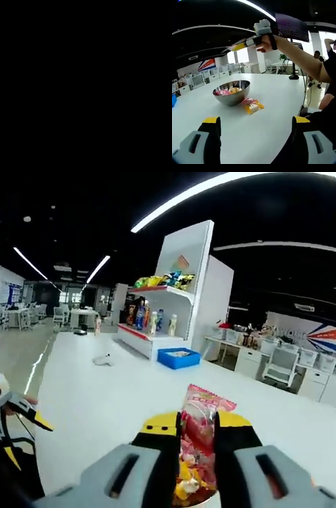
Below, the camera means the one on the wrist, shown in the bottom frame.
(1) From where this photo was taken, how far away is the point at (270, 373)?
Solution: 1.806 m
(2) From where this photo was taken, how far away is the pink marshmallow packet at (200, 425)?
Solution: 0.090 m
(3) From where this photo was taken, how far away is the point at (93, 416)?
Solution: 0.401 m
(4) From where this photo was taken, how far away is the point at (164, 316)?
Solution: 1.362 m
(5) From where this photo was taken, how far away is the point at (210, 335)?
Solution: 2.944 m
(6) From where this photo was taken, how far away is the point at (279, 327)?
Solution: 6.436 m
